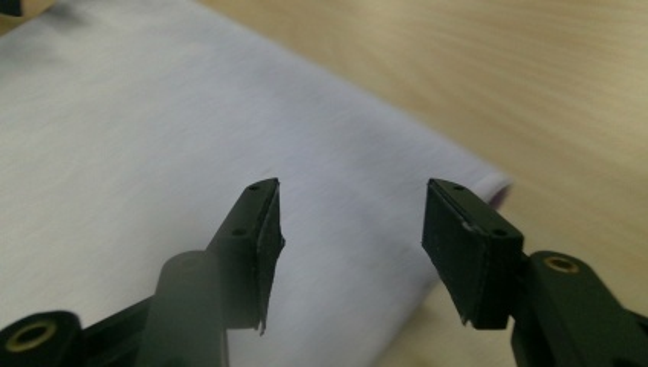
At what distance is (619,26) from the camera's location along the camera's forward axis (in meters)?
0.203

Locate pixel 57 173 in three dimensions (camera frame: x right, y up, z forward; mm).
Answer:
(-165, 6, 205)

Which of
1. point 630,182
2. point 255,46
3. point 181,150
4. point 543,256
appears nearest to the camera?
point 543,256

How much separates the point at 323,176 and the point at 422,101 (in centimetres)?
8.0

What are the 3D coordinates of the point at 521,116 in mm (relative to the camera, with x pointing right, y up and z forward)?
(110, 37, 184)

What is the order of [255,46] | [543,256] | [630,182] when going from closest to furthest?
[543,256]
[630,182]
[255,46]

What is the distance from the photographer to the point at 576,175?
162 mm

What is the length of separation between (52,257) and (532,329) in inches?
8.46

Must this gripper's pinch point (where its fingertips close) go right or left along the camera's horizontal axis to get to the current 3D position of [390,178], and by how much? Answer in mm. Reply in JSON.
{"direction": "right", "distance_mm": 25}

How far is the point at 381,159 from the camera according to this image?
176 mm

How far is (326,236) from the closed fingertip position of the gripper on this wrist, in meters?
0.050

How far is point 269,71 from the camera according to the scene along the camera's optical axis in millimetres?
224

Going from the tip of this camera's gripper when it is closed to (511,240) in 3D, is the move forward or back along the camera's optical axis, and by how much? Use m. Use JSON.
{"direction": "back", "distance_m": 0.043}

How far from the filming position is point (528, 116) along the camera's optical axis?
0.601 feet

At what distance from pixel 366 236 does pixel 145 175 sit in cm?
13.4

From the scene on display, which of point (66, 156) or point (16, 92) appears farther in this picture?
point (16, 92)

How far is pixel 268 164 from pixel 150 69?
0.135m

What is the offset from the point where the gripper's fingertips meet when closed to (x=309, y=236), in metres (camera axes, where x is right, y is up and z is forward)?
(-0.016, -0.019, 0.048)

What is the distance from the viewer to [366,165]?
6.92 inches

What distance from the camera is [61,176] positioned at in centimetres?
20.3

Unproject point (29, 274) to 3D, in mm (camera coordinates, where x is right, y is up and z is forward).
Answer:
(-152, -47, 171)

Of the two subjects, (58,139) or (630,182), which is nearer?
(630,182)

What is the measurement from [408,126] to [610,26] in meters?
0.148

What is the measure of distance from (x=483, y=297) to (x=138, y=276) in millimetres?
157

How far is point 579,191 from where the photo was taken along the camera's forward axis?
0.518 ft

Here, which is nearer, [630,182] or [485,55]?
[630,182]

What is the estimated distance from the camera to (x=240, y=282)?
71 mm
